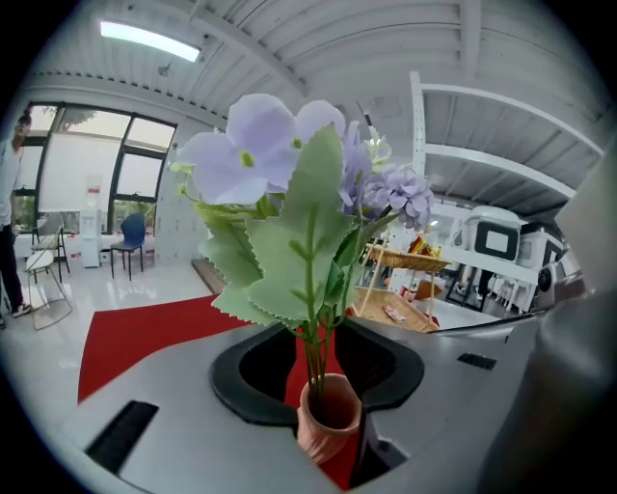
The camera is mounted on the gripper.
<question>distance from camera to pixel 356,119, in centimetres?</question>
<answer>402.1 centimetres.</answer>
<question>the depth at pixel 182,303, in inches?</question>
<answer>11.0 inches.</answer>
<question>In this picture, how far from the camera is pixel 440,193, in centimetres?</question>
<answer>82.9 centimetres.</answer>
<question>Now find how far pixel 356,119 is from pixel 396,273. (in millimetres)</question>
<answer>5843 millimetres.</answer>
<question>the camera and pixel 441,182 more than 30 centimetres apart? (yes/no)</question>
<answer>Yes.</answer>
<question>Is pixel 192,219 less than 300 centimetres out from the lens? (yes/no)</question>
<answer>Yes.</answer>
